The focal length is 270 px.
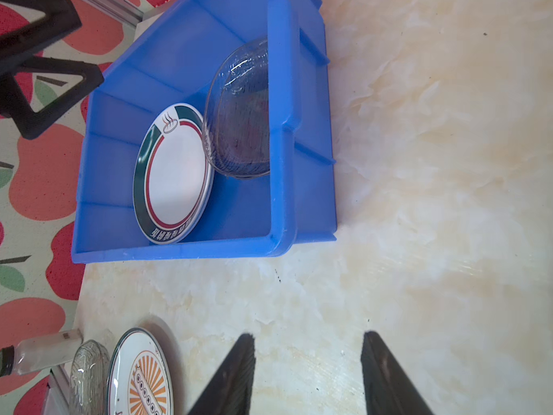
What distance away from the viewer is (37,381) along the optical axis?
2.237 feet

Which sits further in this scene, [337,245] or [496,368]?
[337,245]

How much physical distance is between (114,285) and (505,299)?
57.9cm

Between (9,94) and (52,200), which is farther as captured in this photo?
(52,200)

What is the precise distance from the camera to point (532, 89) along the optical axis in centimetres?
15.9

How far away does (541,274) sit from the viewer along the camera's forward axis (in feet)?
0.493

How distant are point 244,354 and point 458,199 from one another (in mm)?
180

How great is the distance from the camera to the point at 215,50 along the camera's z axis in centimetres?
33.0

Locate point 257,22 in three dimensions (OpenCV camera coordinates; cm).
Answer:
(-1.9, -18.7, 28.6)

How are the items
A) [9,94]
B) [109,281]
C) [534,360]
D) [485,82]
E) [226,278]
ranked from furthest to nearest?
[109,281]
[226,278]
[9,94]
[485,82]
[534,360]

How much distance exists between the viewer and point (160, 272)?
0.437 m

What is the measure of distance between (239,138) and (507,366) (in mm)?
299

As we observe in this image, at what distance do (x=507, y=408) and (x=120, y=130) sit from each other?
52.6cm

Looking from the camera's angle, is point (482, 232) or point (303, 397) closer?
point (482, 232)

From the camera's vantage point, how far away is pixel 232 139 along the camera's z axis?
0.322m

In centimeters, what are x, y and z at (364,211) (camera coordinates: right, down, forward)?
(7.9, 0.3, 23.0)

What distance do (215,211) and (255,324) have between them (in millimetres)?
136

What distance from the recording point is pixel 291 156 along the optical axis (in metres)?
0.177

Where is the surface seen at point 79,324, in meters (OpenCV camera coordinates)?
(-0.395, 0.222, 0.615)

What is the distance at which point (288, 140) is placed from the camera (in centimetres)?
17.7

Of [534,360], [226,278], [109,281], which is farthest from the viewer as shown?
[109,281]

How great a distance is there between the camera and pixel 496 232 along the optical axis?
6.57 inches

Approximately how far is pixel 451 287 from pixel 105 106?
19.34 inches
